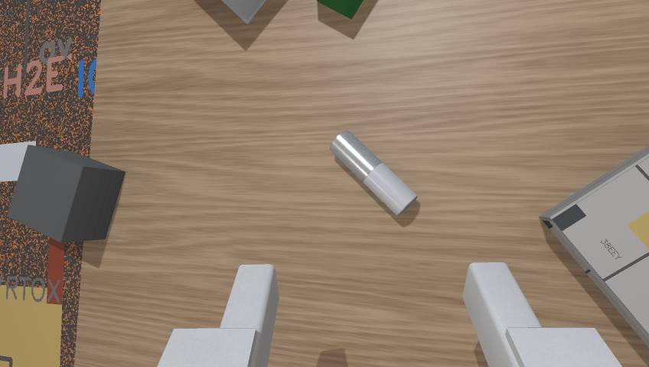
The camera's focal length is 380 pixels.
The block located at x=65, y=195 lies roughly 7.7 inches from the fingertips.
The battery located at x=373, y=172 lies roughly 2.7 inches from the fingertips.
Point x=421, y=352 lies roughly 3.2 inches from the fingertips.
Point x=627, y=138 lies roughly 5.3 inches from the fingertips.
Point x=275, y=112 lies roughly 5.0 inches from the fingertips.
